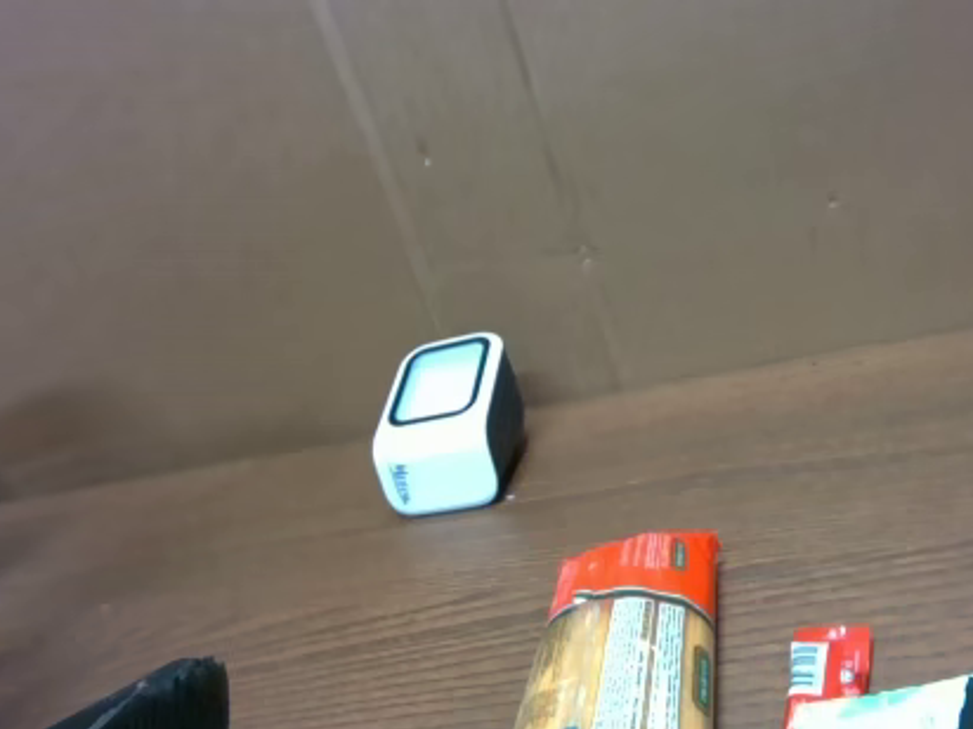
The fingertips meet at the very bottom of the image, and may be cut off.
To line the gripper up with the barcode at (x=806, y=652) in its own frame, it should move 87mm right and 153mm down.
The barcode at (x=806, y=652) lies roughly 254mm from the fingertips.
